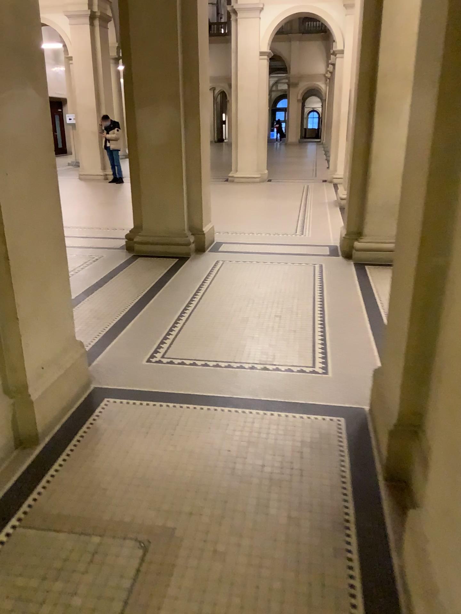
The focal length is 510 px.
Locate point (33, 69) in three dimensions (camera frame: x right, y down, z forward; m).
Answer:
(-0.89, -1.05, 2.32)

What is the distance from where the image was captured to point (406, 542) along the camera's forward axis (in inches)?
69.8

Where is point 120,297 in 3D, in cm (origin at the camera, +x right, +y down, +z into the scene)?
(-99, -3, 459)

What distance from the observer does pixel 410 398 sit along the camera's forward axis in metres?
2.14

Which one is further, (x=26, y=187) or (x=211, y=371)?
(x=211, y=371)

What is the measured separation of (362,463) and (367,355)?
1.21 m

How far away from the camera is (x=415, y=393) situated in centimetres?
213

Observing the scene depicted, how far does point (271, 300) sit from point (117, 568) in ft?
9.80

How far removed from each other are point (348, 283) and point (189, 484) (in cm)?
320

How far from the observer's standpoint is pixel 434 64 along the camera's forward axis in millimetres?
1780

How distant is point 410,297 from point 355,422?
36.5 inches

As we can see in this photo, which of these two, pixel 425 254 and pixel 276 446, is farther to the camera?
pixel 276 446

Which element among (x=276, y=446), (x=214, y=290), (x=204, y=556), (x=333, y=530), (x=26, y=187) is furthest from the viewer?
(x=214, y=290)

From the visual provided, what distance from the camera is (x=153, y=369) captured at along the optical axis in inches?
131

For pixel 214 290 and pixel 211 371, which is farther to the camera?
pixel 214 290

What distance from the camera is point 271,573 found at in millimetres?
1792

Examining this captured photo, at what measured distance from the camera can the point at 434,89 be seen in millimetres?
1799

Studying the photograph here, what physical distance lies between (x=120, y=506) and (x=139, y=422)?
64 centimetres

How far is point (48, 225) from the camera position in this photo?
2523 mm

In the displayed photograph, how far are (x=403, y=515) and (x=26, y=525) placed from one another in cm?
150

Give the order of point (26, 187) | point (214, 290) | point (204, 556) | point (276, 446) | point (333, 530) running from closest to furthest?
point (204, 556) → point (333, 530) → point (26, 187) → point (276, 446) → point (214, 290)

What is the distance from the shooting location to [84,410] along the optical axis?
2838mm

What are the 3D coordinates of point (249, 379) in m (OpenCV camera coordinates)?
(0.13, 0.49, 3.18)
